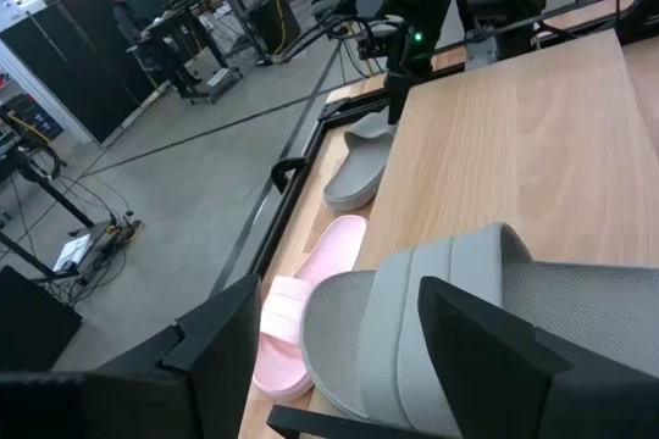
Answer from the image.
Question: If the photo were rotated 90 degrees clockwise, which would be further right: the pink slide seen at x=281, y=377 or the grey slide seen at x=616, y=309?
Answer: The grey slide

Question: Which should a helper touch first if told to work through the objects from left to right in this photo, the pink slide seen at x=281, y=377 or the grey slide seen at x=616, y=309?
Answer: The pink slide

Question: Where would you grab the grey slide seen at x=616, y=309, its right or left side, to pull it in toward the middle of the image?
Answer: Left

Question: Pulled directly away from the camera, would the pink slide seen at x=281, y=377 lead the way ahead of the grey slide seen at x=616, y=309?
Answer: Yes

